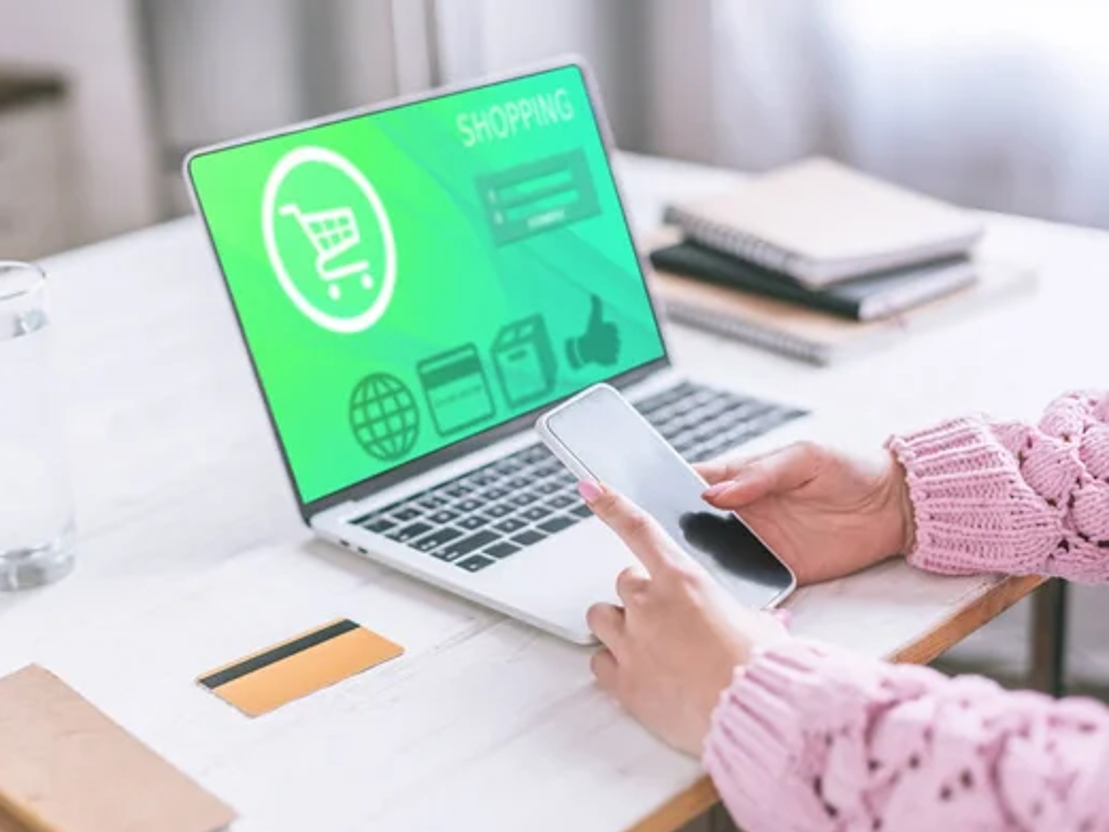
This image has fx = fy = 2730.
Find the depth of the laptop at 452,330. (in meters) approximately 1.419m
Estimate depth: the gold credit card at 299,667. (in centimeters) approximately 123.2cm
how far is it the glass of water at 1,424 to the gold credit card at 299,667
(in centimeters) approximately 20.9cm
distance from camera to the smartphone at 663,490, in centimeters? approximately 128.9cm
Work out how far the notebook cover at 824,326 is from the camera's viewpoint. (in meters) approximately 1.581m
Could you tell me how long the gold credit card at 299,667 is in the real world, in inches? approximately 3.4in
